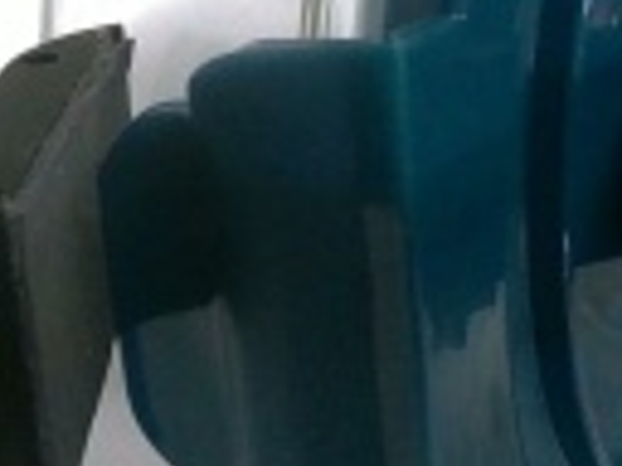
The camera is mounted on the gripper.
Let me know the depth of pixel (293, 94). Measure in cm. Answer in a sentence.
In this image, the depth of pixel (293, 94) is roughly 8 centimetres.
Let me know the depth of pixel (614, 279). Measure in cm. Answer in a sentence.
In this image, the depth of pixel (614, 279) is roughly 12 centimetres.
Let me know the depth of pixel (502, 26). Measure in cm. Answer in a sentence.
In this image, the depth of pixel (502, 26) is roughly 9 centimetres.
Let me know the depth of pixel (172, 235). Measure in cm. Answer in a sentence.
In this image, the depth of pixel (172, 235) is roughly 10 centimetres.
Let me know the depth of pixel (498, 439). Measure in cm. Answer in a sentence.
In this image, the depth of pixel (498, 439) is roughly 10 centimetres.
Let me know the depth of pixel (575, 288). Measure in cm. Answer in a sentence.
In this image, the depth of pixel (575, 288) is roughly 11 centimetres.
